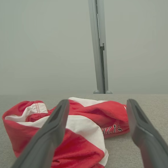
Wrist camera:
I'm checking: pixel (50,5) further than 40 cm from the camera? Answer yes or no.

Yes.

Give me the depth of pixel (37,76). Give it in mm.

Somewhere near 920 mm.

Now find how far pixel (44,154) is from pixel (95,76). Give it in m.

Looks like 0.764 m.

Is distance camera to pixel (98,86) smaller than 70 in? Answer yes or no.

Yes.

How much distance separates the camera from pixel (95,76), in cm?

It's about 82.2 cm away.

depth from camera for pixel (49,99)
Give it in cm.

I'd estimate 48.7 cm.

